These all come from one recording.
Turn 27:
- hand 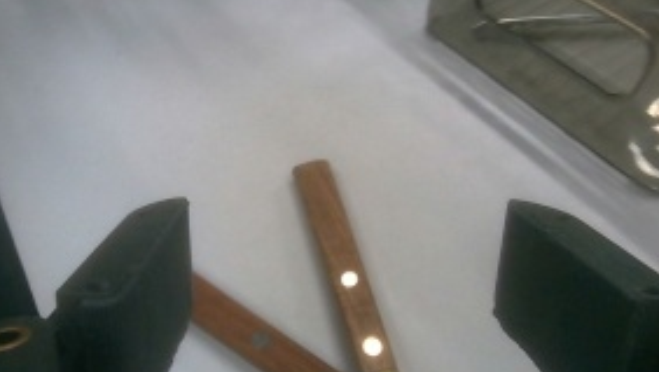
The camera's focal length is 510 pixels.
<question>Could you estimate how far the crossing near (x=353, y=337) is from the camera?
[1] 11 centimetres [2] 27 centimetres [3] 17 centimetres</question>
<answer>[3] 17 centimetres</answer>
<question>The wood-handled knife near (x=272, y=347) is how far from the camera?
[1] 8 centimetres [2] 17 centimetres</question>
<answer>[2] 17 centimetres</answer>
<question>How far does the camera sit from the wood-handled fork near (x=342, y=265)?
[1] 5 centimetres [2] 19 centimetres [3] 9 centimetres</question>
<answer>[2] 19 centimetres</answer>
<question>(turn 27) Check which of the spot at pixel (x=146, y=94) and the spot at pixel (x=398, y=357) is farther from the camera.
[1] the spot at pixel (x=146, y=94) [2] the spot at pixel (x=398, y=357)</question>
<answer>[1] the spot at pixel (x=146, y=94)</answer>
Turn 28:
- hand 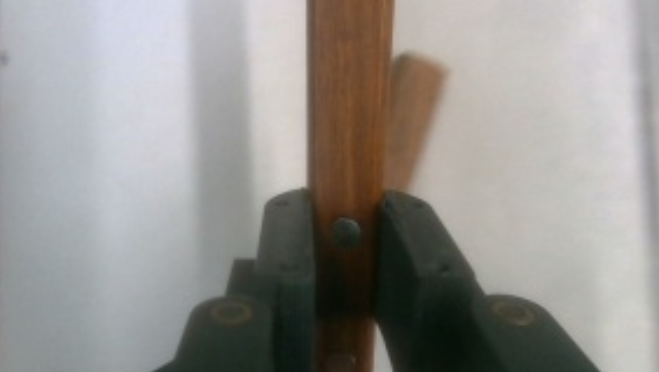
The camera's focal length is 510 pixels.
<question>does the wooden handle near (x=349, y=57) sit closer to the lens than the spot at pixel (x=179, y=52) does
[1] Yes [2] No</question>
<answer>[1] Yes</answer>
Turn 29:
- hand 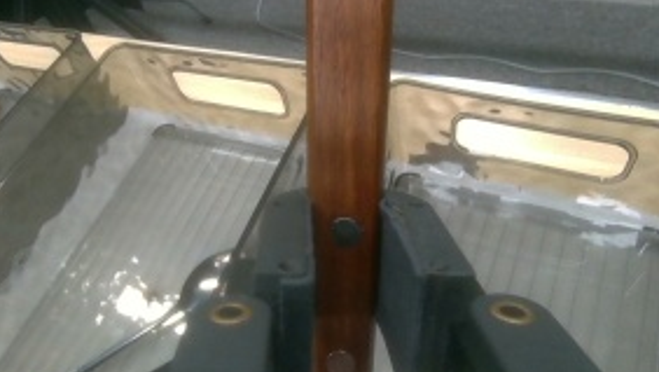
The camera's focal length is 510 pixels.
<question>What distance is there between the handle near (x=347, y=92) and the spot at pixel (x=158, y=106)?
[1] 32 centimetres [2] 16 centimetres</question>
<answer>[1] 32 centimetres</answer>
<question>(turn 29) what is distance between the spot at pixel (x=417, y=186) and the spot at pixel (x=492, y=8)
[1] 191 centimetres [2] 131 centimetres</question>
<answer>[2] 131 centimetres</answer>
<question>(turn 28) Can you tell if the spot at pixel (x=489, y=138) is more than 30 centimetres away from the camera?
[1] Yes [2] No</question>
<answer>[2] No</answer>
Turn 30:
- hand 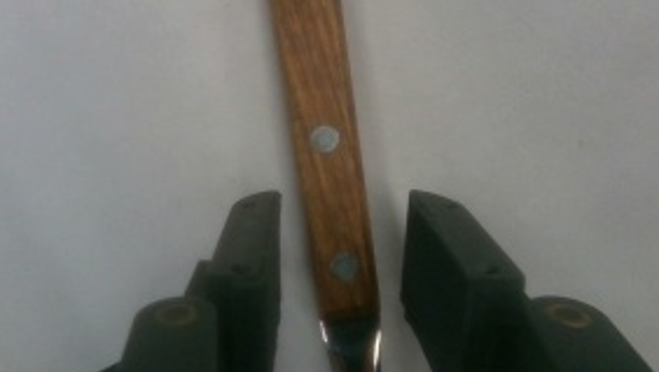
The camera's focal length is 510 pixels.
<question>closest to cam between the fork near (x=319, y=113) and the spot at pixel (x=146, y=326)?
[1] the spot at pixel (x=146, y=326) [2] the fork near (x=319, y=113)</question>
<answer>[1] the spot at pixel (x=146, y=326)</answer>
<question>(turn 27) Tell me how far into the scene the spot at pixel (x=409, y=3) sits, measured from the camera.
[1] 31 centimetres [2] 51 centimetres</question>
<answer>[1] 31 centimetres</answer>
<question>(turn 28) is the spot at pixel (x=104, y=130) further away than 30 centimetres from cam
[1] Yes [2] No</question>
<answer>[2] No</answer>
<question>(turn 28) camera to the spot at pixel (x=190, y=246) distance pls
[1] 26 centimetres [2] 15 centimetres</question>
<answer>[2] 15 centimetres</answer>
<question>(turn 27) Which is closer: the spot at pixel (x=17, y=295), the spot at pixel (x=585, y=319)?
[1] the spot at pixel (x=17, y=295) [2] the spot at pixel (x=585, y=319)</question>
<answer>[2] the spot at pixel (x=585, y=319)</answer>
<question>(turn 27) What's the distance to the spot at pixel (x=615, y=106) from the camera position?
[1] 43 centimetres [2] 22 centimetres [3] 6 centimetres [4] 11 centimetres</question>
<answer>[2] 22 centimetres</answer>
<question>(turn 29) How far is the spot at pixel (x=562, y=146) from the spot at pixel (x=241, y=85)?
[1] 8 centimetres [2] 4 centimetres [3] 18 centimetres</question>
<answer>[3] 18 centimetres</answer>
